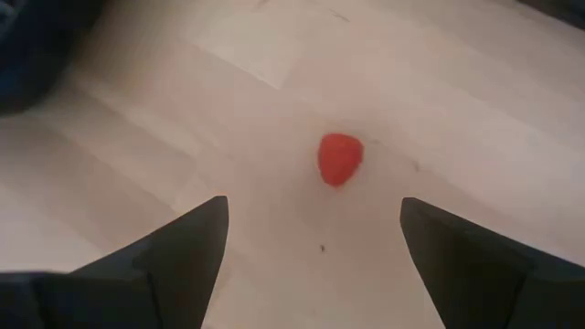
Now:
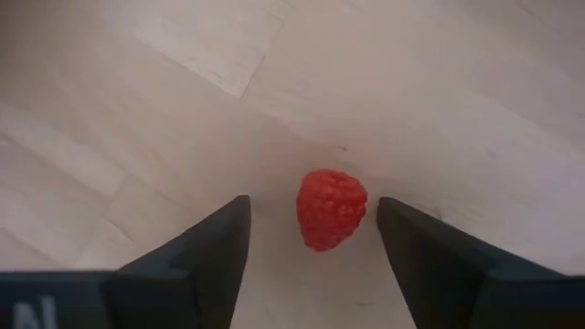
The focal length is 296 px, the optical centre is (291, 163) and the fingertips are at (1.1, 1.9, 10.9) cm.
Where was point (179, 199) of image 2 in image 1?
[238, 156]
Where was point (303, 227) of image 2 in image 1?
[322, 168]
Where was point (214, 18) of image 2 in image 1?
[261, 38]
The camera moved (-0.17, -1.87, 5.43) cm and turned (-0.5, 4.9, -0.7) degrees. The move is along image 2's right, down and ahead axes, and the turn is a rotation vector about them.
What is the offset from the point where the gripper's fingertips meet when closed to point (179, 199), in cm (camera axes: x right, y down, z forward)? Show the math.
Match in image 1: (238, 156)
Lens distortion: small
Corrected for the turn = (238, 156) rotated by (0.5, -4.9, 0.7) degrees = (211, 152)
Disparity in y = 152 − 199 = -47 px
Pixels from centre = 152 − 163 = -11 px
Depth = (focal length × move down − pixels from centre × move ahead) ÷ disparity = (296 × (-1.87) − (-11) × 5.43) ÷ (-47) = (-553.52 − (-59.73)) ÷ (-47) = -493.79 ÷ (-47) = 10.5 cm
Right of the camera = (x − centre x) × depth ÷ focal length = (179 − 291) × 10.5 ÷ 296 = -4.0 cm
Down from the camera = (y − centre y) × depth ÷ focal length = (199 − 163) × 10.5 ÷ 296 = 1.3 cm
From the fingertips = (right, down, depth) − fingertips = (-4.0, 1.3, 10.5) − (1.1, 1.9, 10.9) = (-5.1, -0.6, -0.4) cm
Is that point where the fingertips would close? no
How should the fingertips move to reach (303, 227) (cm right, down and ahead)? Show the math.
Match in image 1: (322, 168)
Lens distortion: small
Corrected for the turn = (322, 168) rotated by (0.5, -4.9, 0.7) degrees = (297, 166)
Disparity in y = 166 − 227 = -61 px
Pixels from centre = 166 − 163 = 3 px
Depth = (focal length × move down − pixels from centre × move ahead) ÷ disparity = (296 × (-1.87) − 3 × 5.43) ÷ (-61) = (-553.52 − 16.29) ÷ (-61) = -569.81 ÷ (-61) = 9.3 cm
Right of the camera = (x − centre x) × depth ÷ focal length = (303 − 291) × 9.3 ÷ 296 = 0.4 cm
Down from the camera = (y − centre y) × depth ÷ focal length = (227 − 163) × 9.3 ÷ 296 = 2.0 cm
From the fingertips = (right, down, depth) − fingertips = (0.4, 2.0, 9.3) − (1.1, 1.9, 10.9) = (-0.7, 0.1, -1.6) cm
Is that point where the fingertips would close? yes
